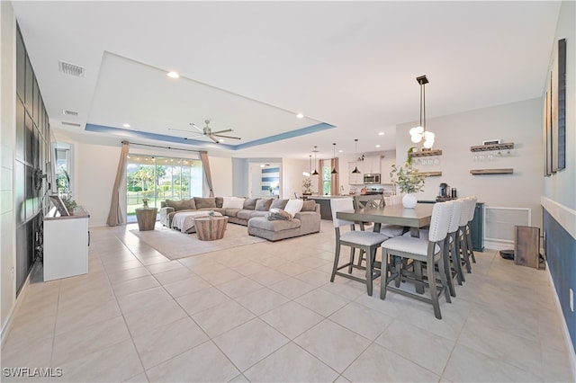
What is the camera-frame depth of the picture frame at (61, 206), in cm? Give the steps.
Edges: (52, 194), (67, 216)
True span across the line of sight ~ 35.7 cm
Apparent span = sqrt((67 - 52)**2 + (216 - 194)**2) = 27 px
Focal length ~ 240 px
Distance from the camera = focal length * true span / apparent span = 240 * 35.7 / 27 = 317.3 cm
